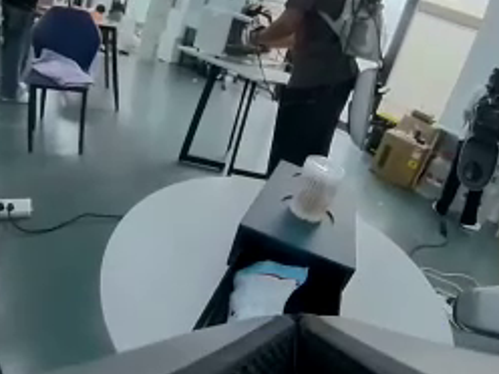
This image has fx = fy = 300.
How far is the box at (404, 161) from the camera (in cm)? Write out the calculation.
Real size ≈ 50.8 cm
Endpoints: (378, 148), (422, 170)
Size in pixels = sqrt((422 - 378)^2 + (170 - 148)^2) = 49 px
Depth = focal length * real size / size in pixels = 300 * 50.8 / 49 = 311.0 cm
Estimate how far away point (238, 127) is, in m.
1.949
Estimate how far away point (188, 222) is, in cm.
44.7
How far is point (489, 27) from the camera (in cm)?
312.3
